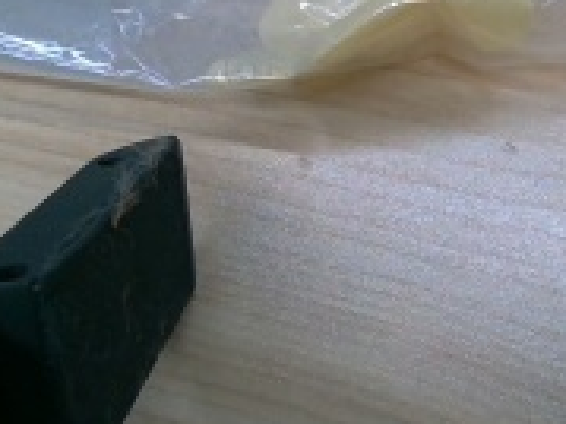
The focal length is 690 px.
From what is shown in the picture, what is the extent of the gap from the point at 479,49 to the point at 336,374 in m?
0.057

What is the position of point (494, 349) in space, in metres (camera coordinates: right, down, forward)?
(0.030, 0.020, 0.097)

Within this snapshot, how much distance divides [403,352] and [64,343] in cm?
4.9

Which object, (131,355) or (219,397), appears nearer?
(131,355)

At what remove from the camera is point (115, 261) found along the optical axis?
2.98 inches

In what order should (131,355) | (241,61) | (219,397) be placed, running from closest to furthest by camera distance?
1. (131,355)
2. (219,397)
3. (241,61)

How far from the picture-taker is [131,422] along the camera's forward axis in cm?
10.2

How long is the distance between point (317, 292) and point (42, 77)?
6.3 cm

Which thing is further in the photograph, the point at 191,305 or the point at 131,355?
the point at 191,305

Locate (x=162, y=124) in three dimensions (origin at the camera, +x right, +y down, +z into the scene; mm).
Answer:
(-20, -15, 120)

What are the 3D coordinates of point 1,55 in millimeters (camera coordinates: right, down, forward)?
(-49, -28, 129)

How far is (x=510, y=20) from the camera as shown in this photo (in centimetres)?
10.1

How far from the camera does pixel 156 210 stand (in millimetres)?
84

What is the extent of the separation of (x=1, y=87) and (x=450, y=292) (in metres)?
0.085

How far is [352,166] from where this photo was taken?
0.111 m

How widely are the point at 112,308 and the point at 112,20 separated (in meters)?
0.071

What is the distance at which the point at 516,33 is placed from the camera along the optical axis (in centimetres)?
10.3

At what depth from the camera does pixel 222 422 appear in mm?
99

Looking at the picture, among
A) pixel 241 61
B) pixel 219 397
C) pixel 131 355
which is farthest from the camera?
pixel 241 61

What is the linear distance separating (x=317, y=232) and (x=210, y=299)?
19 mm

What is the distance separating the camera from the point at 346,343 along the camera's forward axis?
0.330ft

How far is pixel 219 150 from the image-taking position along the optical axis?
0.380 ft

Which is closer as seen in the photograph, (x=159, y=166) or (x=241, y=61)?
(x=159, y=166)
